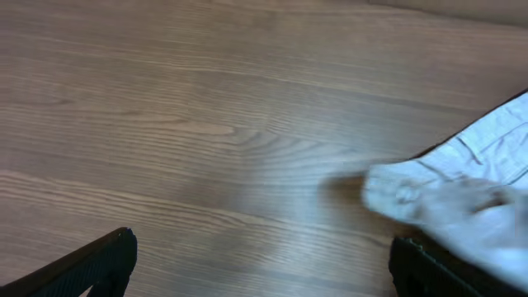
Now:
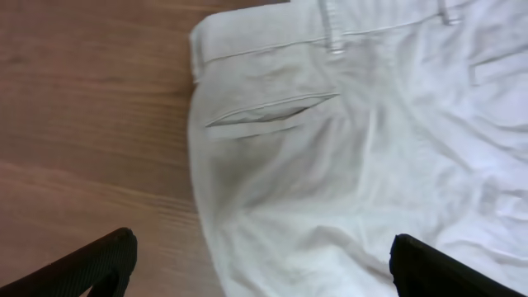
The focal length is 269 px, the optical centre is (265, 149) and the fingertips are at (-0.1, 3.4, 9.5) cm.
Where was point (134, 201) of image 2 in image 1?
[135, 205]
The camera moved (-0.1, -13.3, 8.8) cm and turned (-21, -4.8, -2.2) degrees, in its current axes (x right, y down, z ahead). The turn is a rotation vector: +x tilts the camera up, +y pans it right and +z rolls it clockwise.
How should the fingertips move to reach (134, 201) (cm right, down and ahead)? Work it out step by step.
Same point in image 1: (135, 205)
Lens distortion: small
Corrected for the turn = (135, 205) rotated by (21, 4.8, 2.2) degrees = (162, 101)
Shift in y = 101 - 201 = -100 px
Pixels from centre = 101 - 149 = -48 px
Depth = (focal length * move down - pixels from centre * move ahead) / shift = (269 * (-13.3) - (-48) * 8.8) / (-100) = (-3577.7 - (-422.4)) / (-100) = -3155.3 / (-100) = 31.6 cm
Right of the camera = (x - centre x) * depth / focal length = (134 - 265) * 31.6 / 269 = -15.4 cm
Down from the camera = (y - centre y) * depth / focal length = (201 - 149) * 31.6 / 269 = 6.1 cm
From the fingertips = (right, down, depth) - fingertips = (-15.4, 6.1, 31.6) - (-0.1, 3.4, 9.5) = (-15.3, 2.7, 22.1) cm
Between the fingers? no
